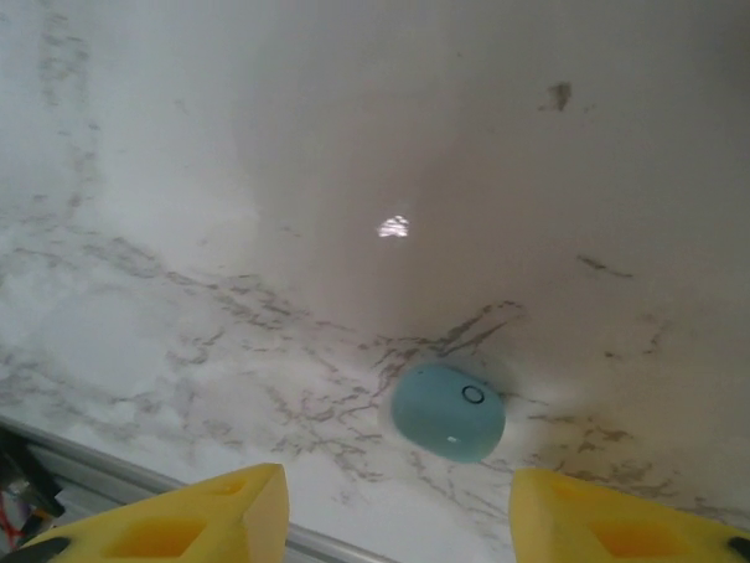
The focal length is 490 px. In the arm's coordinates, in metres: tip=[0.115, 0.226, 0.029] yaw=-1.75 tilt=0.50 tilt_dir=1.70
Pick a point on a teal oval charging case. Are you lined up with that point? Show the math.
Teal oval charging case: at (450, 414)
Spot straight below the gripper: (438, 423)
Gap right in the image: about 0.006 m
Gap up in the image: about 0.017 m
Image right, in the arm's axes = (cos(yaw), sin(yaw)) = (cos(-1.75), sin(-1.75)) = (-0.178, -0.984)
Image up, in the arm's axes = (-sin(yaw), cos(yaw)) = (0.984, -0.178)
Move = gap right * image right + gap up * image up = 0.006 * (-0.178, -0.984) + 0.017 * (0.984, -0.178) = (0.016, -0.009) m
Target = tip + move = (0.115, 0.226) + (0.016, -0.009) = (0.131, 0.217) m
Distance to move = sqrt(0.016^2 + (-0.009)^2) = 0.018 m
Lined up (within 0.02 m)? 0.018 < 0.02, so yes
